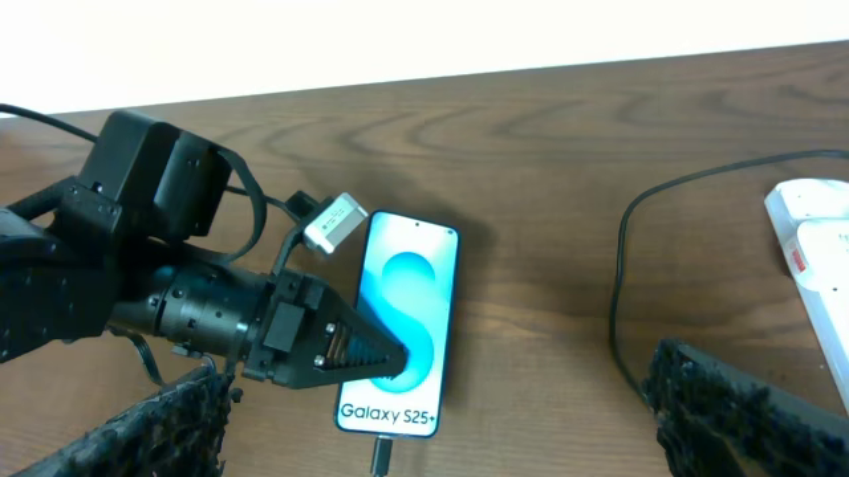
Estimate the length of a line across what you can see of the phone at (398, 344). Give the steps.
Actual span ≈ 15.7 cm
Edges: (384, 434), (419, 220)
Span in pixels = √((419 − 384)² + (434 − 220)²) = 217 px
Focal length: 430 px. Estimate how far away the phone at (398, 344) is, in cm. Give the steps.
Distance = focal length × actual span / span in pixels = 430 × 15.7 / 217 = 31.1 cm
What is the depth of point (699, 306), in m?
0.36
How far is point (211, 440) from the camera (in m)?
0.09
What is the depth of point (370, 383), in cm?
30.2
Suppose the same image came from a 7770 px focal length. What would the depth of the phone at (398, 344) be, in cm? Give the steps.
Distance = focal length × actual span / span in pixels = 7770 × 15.7 / 217 = 562.2 cm
